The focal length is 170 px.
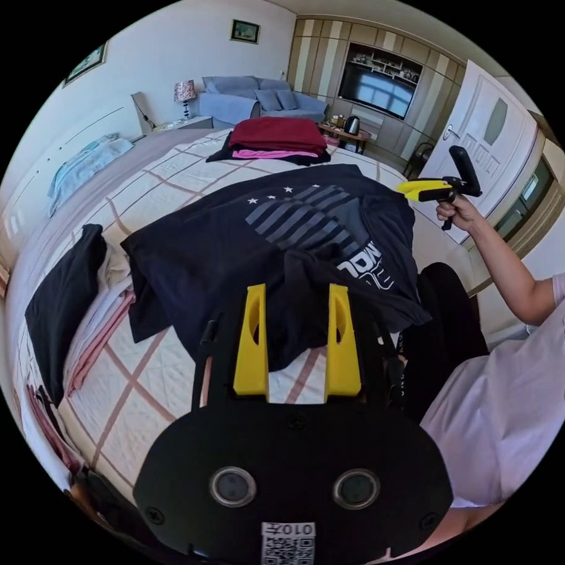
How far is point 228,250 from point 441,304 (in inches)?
20.19

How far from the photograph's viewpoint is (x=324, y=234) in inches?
11.64

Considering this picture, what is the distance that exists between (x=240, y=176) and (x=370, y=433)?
1.719ft

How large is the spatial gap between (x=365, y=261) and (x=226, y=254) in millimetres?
234

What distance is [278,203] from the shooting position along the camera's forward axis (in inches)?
12.27

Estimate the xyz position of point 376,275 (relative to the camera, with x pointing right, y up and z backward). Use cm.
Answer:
(16.2, 1.3, -27.1)

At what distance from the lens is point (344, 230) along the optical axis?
0.301m

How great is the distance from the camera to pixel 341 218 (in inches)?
13.09

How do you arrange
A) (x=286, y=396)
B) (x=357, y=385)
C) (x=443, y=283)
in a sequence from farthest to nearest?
(x=443, y=283) → (x=286, y=396) → (x=357, y=385)

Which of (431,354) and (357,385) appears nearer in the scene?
(357,385)

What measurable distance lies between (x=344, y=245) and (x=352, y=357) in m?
0.254

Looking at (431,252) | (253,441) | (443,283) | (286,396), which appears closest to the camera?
(253,441)

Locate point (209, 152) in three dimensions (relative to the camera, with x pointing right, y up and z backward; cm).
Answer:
(-27.8, 49.0, -51.8)

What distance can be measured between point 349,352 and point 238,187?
40.1cm

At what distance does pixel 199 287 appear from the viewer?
230mm

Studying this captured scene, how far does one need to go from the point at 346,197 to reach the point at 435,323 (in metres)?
0.368

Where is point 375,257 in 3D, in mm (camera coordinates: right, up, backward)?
(171, 48, -291)

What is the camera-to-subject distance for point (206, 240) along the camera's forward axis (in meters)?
0.274

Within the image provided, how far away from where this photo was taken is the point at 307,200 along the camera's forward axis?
33.3cm

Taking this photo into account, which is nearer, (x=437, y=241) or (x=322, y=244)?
(x=322, y=244)

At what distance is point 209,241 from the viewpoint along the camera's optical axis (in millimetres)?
274

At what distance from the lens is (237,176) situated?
0.413 meters

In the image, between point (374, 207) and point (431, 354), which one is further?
point (374, 207)
